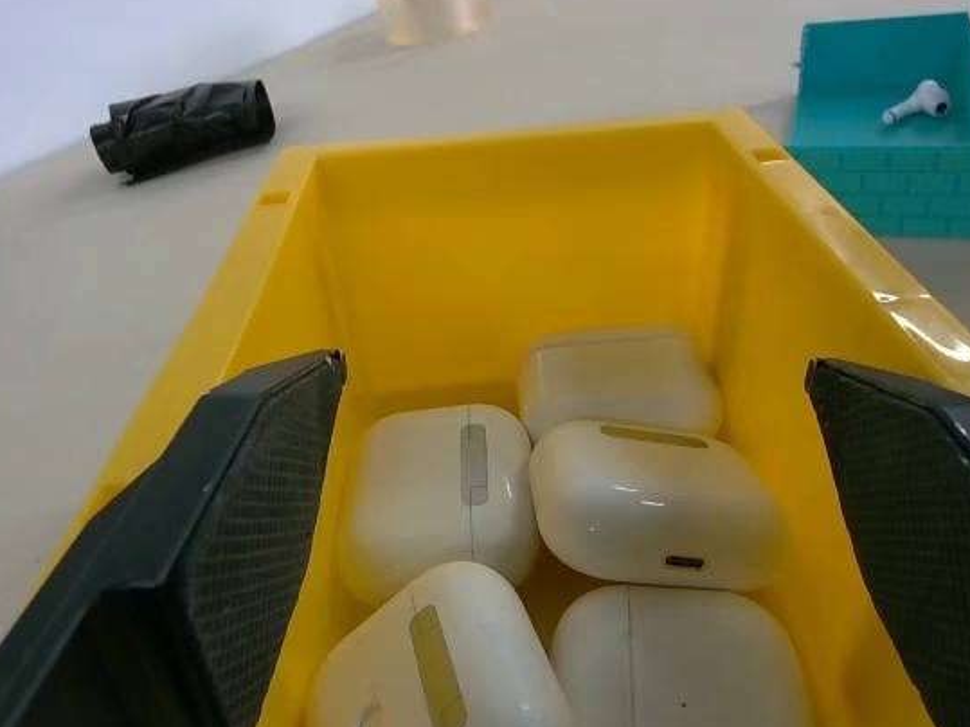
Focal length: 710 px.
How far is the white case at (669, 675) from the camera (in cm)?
13.7
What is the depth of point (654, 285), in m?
0.221
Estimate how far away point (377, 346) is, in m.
0.215
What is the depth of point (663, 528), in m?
0.150
